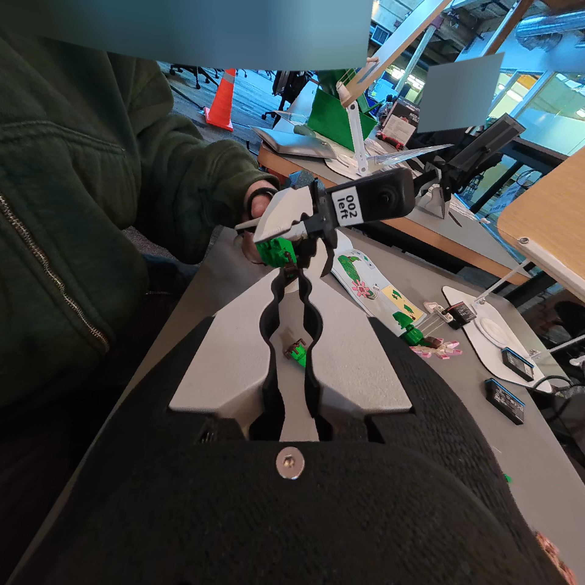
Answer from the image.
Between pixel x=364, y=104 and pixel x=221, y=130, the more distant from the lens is pixel x=221, y=130.
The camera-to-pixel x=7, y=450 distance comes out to 22 cm.
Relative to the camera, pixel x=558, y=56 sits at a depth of 433 cm.
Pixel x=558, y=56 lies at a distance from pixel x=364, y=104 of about 676 cm.
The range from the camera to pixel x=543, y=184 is 44 cm.
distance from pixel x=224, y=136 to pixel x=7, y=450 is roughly 304 cm
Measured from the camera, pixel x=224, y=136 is 262 cm away.
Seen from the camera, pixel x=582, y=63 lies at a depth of 400 cm.
